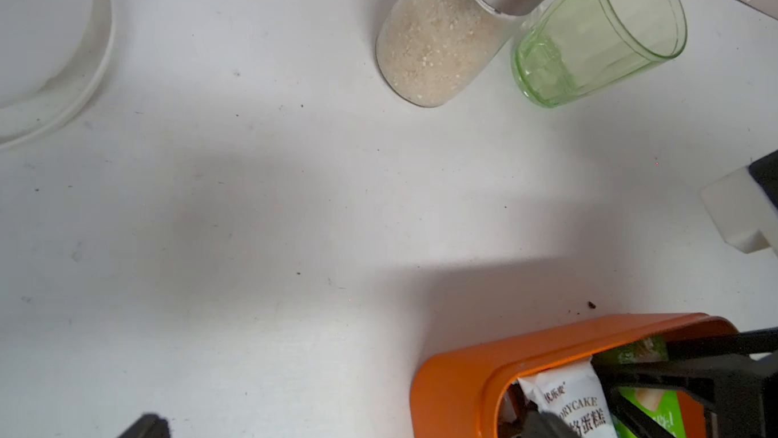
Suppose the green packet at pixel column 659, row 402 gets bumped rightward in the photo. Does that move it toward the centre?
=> no
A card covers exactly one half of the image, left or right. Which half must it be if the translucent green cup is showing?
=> left
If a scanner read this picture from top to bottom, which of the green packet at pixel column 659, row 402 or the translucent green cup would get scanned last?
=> the green packet
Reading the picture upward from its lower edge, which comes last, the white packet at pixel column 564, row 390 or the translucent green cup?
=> the translucent green cup
